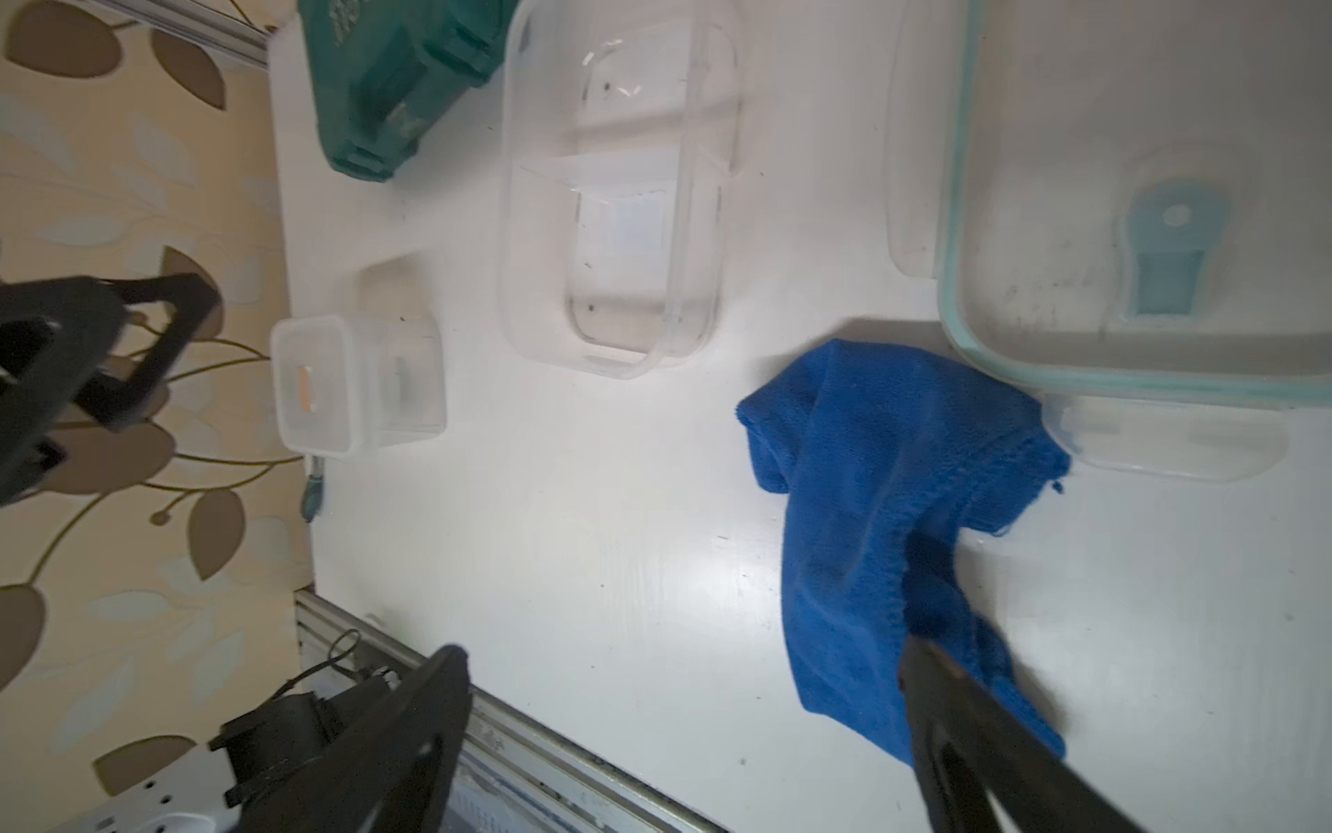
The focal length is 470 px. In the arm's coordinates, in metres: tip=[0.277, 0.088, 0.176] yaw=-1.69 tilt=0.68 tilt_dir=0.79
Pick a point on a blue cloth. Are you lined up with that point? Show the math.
Blue cloth: at (866, 505)
Spot straight below the gripper: (835, 518)
Gap right in the image: about 0.012 m
Gap up in the image: about 0.007 m
Image right, in the arm's axes = (cos(yaw), sin(yaw)) = (cos(-1.69), sin(-1.69)) = (-0.119, -0.993)
Image up, in the arm's axes = (-sin(yaw), cos(yaw)) = (0.993, -0.119)
Move = gap right * image right + gap up * image up = 0.012 * (-0.119, -0.993) + 0.007 * (0.993, -0.119) = (0.006, -0.013) m
Target = tip + move = (0.277, 0.088) + (0.006, -0.013) = (0.283, 0.075) m
Length of the move = sqrt(0.006^2 + (-0.013)^2) = 0.014 m
Lined up (within 0.02 m)? 0.014 < 0.02, so yes
